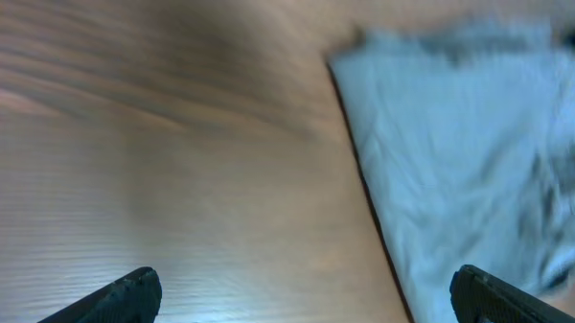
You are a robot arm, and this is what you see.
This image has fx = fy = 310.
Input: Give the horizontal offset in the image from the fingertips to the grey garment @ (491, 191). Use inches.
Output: right: 8.0 in
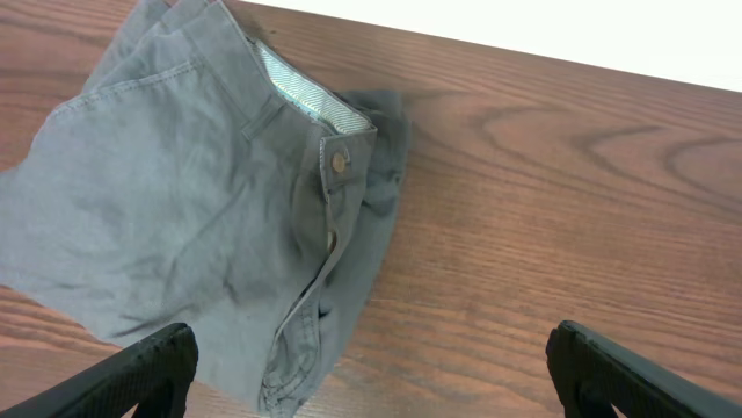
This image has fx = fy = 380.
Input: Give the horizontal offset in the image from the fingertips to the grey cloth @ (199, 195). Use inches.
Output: left: 5.2 in
